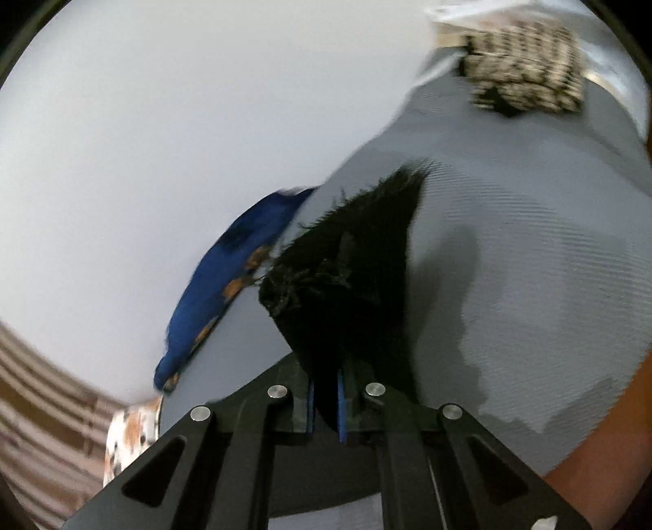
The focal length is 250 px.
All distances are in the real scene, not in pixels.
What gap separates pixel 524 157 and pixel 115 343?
126.8 centimetres

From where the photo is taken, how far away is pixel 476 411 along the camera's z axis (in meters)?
0.159

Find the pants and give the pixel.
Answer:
(359, 261)

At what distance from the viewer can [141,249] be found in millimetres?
562

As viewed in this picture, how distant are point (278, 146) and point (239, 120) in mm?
113

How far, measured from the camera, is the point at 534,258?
17.8 cm

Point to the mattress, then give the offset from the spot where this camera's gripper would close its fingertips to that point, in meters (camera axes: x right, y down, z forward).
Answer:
(530, 253), offset (0.199, -0.059, 0.054)

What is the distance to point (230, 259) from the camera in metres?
0.563

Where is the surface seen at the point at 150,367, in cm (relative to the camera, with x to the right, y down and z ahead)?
(-72.4, 37.7, 81.0)

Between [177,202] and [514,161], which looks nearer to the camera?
[514,161]

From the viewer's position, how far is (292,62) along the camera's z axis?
40.8 cm

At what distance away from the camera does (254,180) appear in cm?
55.7

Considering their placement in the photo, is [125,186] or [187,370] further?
[187,370]

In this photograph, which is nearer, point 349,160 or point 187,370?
point 349,160

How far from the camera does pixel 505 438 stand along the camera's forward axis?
0.129m

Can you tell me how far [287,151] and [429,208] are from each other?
1.251 ft

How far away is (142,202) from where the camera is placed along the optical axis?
0.495 meters

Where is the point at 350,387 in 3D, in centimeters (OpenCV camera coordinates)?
(0.9, 3.9, 8.2)

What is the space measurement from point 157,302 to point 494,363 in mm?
836
